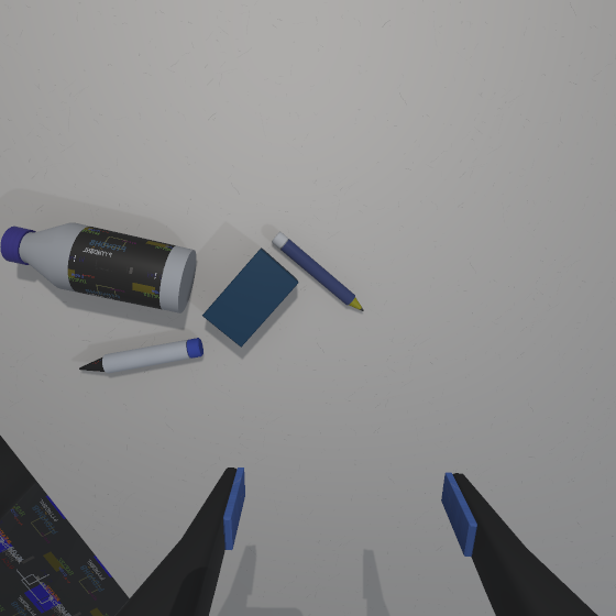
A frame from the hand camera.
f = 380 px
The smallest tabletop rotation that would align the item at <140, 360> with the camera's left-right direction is 9 degrees.
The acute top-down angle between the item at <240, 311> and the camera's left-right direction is 48 degrees.
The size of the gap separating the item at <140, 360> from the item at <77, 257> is 33 mm.
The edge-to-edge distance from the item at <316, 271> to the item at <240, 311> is 10 mm.
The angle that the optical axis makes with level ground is 78 degrees.
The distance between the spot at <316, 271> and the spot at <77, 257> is 198 mm.
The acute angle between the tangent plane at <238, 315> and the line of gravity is 90 degrees.
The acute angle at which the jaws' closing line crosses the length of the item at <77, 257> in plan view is 12 degrees.
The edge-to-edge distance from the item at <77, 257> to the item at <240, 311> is 18 mm.
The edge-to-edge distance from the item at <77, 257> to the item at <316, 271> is 70 mm.
